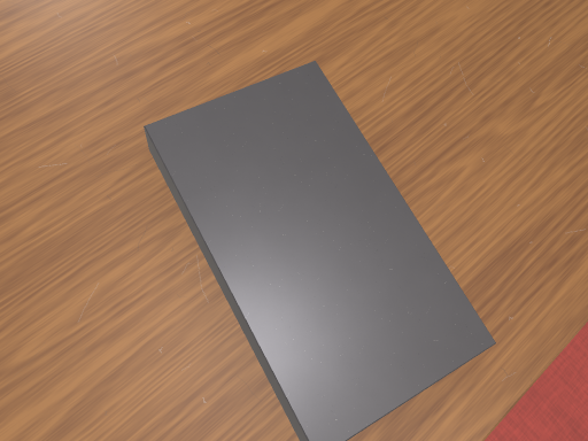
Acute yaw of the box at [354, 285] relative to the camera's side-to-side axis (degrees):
61°
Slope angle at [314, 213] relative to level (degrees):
0°
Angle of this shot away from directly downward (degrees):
22°
